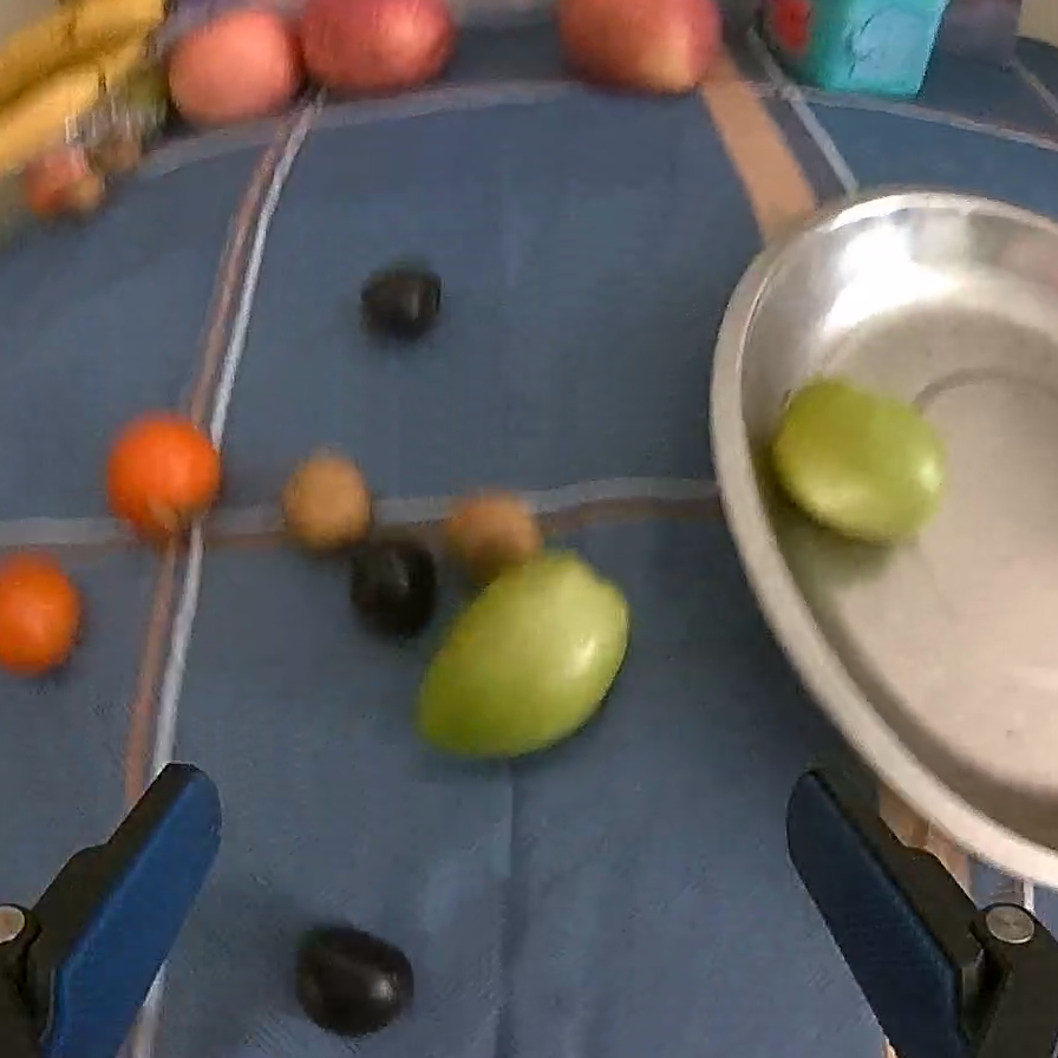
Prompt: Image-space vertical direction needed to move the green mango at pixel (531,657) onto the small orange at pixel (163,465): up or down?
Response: Up.

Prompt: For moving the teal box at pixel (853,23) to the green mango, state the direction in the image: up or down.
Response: Down.

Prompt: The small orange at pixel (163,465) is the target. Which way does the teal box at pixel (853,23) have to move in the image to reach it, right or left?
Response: Left.

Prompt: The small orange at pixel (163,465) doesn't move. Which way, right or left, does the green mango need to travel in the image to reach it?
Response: Left.

